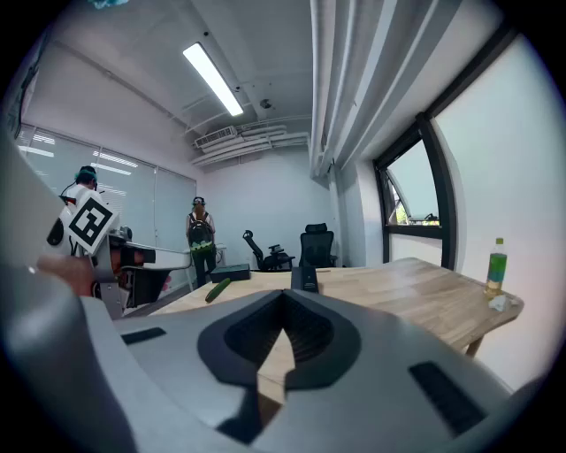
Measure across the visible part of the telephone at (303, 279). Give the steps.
Actual size: about 11.3 cm
Opposite edges: (291, 279), (317, 279)
Apparent size = 317 - 291 = 26 px
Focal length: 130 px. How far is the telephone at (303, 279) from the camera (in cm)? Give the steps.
Distance = focal length * actual size / apparent size = 130 * 11.3 / 26 = 56.5 cm
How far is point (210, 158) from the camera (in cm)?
265.8
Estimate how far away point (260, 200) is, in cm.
280.8
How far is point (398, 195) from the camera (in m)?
1.313
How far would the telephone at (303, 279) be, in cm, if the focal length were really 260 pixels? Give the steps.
Distance = focal length * actual size / apparent size = 260 * 11.3 / 26 = 113.0 cm
